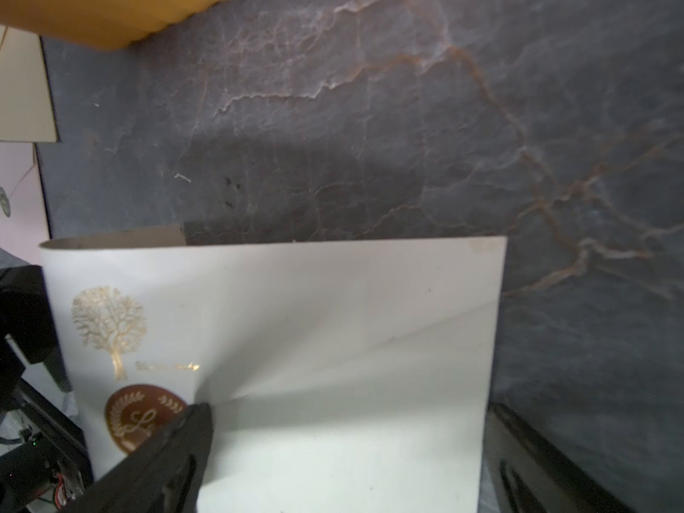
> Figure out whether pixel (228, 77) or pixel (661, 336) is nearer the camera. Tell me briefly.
That would be pixel (661, 336).
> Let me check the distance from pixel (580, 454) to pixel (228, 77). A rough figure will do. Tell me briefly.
I get 18 centimetres.
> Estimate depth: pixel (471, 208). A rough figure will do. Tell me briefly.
Maybe 9 centimetres.
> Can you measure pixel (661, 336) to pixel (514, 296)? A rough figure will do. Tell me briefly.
Approximately 3 centimetres.
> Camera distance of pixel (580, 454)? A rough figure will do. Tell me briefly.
8 centimetres from the camera.
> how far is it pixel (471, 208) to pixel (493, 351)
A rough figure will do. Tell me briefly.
It comes to 4 centimetres.
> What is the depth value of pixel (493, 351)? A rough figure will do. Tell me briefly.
About 9 centimetres.
